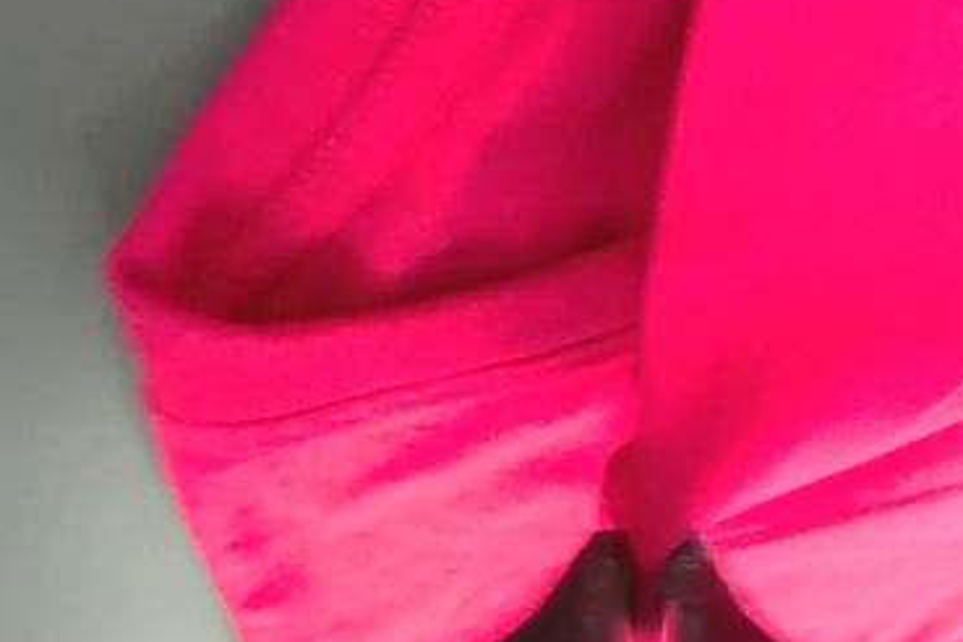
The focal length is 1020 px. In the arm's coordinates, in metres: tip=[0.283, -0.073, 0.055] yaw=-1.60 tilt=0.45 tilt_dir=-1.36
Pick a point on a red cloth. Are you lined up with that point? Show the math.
Red cloth: at (846, 183)
Where the gripper would land: (549, 395)
Offset right in the image ≈ 0.043 m
Offset up in the image ≈ 0.038 m
Image right, in the arm's axes = (cos(yaw), sin(yaw)) = (cos(-1.60), sin(-1.60)) = (-0.029, -1.000)
Image up, in the arm's axes = (-sin(yaw), cos(yaw)) = (1.000, -0.029)
Move = offset right * image right + offset up * image up = 0.043 * (-0.029, -1.000) + 0.038 * (1.000, -0.029) = (0.037, -0.044) m
New position = tip + move = (0.283, -0.073) + (0.037, -0.044) = (0.320, -0.117) m
Length of the move = sqrt(0.037^2 + (-0.044)^2) = 0.057 m
Lined up (within 0.02 m)? 0.057 >= 0.02, so no
